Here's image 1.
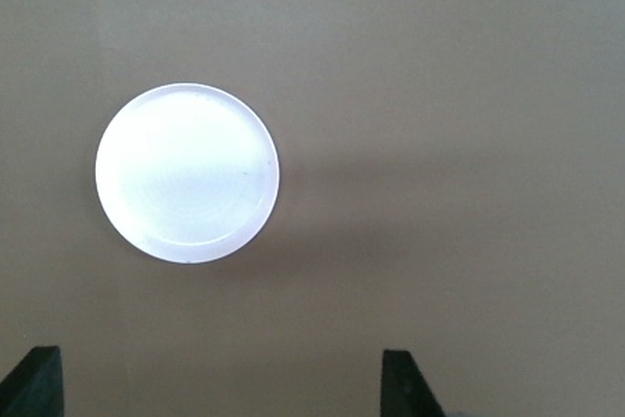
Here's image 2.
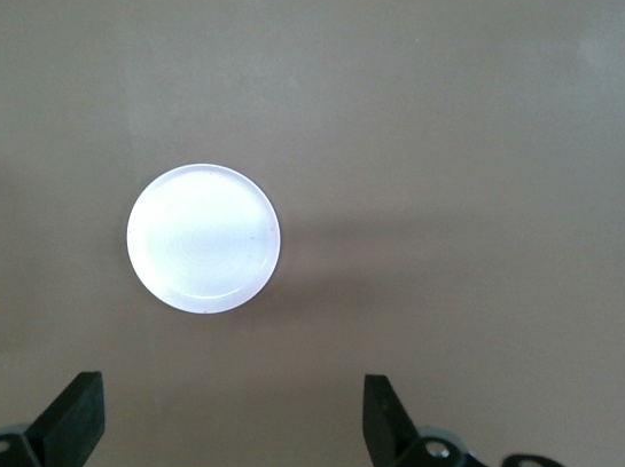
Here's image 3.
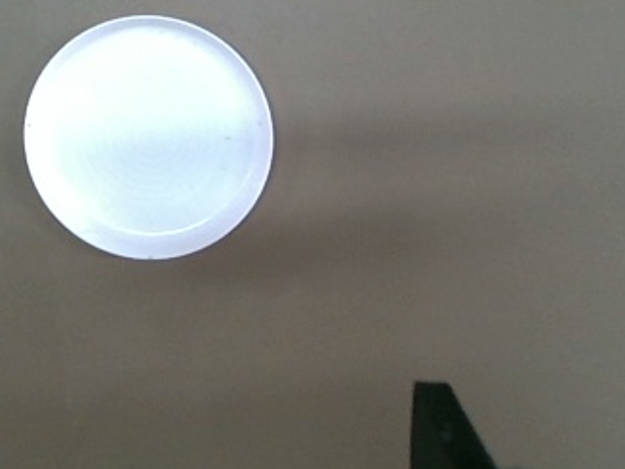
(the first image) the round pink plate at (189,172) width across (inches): 7
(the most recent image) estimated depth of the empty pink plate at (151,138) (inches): 22
